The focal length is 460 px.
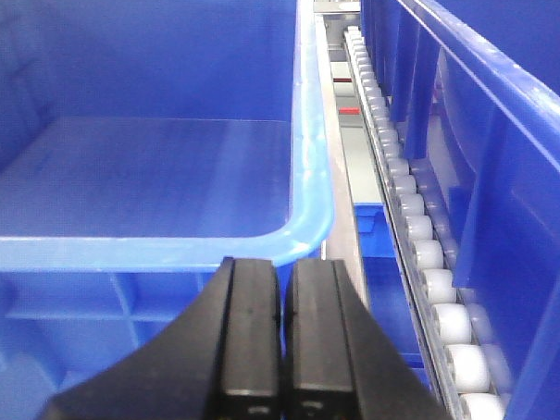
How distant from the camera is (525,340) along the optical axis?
0.243 m

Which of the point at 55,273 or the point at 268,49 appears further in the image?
the point at 268,49

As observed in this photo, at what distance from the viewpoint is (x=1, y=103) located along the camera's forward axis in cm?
43.3

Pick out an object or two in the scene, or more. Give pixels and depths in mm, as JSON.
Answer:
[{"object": "white roller track", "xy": [417, 237], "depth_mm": 410}]

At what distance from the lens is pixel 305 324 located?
3.51 inches

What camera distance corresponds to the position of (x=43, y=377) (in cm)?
17.8

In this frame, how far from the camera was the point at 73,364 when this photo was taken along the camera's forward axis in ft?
0.601

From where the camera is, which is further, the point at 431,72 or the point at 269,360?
the point at 431,72

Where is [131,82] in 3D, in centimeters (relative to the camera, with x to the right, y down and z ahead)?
(-16.7, -14.4, 50.7)

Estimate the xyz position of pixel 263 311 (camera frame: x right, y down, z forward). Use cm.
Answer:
(-0.3, 2.0, 9.3)

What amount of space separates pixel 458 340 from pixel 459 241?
0.069m

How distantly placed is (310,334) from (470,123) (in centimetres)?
25.0

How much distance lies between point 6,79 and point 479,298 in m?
0.455

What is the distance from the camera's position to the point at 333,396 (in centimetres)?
7.4

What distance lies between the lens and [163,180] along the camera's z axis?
447 millimetres

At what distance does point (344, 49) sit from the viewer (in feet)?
2.911

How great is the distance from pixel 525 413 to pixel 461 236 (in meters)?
0.127

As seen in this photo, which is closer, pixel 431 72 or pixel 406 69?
pixel 431 72
